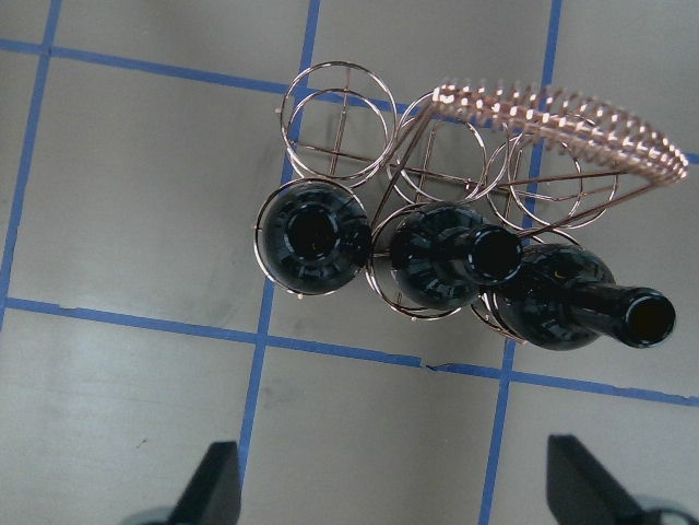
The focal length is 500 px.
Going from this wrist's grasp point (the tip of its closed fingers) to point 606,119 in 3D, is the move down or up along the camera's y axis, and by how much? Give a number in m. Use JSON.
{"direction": "up", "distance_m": 0.105}

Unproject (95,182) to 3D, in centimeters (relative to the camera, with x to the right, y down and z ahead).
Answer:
(-24.4, -7.2, 47.3)

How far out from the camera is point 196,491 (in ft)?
0.38

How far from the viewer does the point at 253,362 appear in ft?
1.56

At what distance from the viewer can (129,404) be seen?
1.546ft

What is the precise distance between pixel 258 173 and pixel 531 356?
31.6 cm

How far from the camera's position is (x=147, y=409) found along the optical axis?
1.549 ft

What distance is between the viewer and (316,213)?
229 mm

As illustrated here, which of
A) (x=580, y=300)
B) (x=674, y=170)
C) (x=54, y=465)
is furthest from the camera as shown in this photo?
(x=54, y=465)

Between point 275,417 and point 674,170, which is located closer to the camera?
point 674,170

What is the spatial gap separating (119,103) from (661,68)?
52.9cm

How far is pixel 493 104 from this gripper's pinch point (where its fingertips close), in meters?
0.12

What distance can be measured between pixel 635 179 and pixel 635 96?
82mm

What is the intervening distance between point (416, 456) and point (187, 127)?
15.00 inches

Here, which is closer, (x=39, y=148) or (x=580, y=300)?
(x=580, y=300)

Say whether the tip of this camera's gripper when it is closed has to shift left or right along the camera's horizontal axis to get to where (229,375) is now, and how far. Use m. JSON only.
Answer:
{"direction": "left", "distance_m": 0.130}

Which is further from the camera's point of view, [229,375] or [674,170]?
[229,375]

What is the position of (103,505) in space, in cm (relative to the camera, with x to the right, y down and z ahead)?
(-23.6, 23.0, 46.9)

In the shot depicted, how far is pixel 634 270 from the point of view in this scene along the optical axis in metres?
0.49

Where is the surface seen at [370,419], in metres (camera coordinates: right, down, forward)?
(0.014, 0.152, 0.481)

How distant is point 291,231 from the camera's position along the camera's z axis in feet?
0.75

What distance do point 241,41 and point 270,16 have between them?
0.04 meters

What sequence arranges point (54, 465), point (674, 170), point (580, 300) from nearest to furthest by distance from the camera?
point (674, 170) < point (580, 300) < point (54, 465)

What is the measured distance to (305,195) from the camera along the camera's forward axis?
31.3 centimetres

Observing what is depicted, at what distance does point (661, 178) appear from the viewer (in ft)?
0.58

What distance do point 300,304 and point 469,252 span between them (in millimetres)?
272

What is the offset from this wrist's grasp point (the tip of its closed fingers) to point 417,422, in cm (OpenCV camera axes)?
(4.8, 9.6, 32.3)
